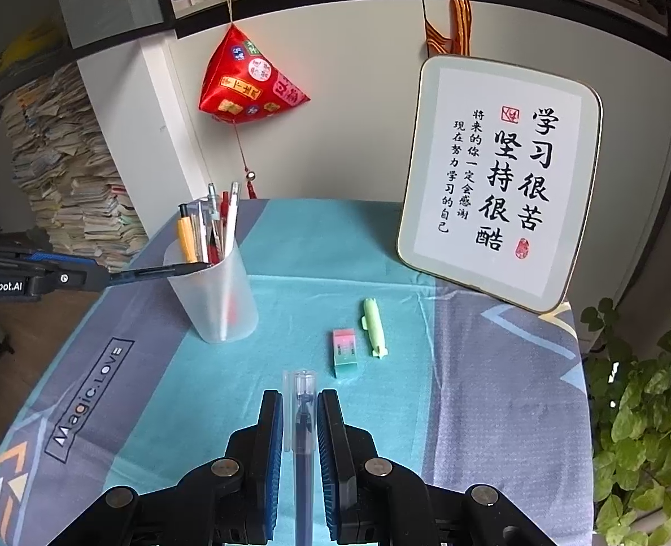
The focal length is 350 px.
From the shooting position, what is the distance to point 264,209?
0.527 m

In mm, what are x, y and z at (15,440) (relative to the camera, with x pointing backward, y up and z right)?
(-232, -180, -359)

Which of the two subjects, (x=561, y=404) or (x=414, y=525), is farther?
(x=561, y=404)

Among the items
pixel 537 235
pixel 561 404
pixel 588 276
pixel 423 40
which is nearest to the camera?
pixel 561 404

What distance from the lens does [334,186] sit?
0.747 m

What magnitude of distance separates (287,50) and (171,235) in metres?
0.407

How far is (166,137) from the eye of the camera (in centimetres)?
68.3

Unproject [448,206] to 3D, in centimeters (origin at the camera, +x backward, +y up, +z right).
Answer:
(-35.0, 7.1, 11.9)

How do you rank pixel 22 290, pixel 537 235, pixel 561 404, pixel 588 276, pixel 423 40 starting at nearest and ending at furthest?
pixel 22 290 < pixel 561 404 < pixel 537 235 < pixel 423 40 < pixel 588 276

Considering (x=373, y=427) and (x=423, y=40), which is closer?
(x=373, y=427)

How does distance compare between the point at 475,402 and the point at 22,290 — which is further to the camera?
the point at 475,402

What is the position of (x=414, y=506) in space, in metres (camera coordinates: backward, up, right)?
(-0.058, -0.047, 0.017)

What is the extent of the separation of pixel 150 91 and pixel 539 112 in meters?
0.719

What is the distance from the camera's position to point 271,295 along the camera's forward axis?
0.379m

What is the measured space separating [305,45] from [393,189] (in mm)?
343

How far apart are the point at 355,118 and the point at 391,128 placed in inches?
2.81

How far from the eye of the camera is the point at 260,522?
58 mm

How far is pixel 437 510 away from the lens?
62 mm

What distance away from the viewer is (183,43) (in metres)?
0.577

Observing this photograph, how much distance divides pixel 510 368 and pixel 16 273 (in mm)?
363

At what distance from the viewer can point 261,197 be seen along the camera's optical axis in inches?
32.09

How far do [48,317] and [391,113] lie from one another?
1609 mm

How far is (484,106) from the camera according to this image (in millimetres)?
302
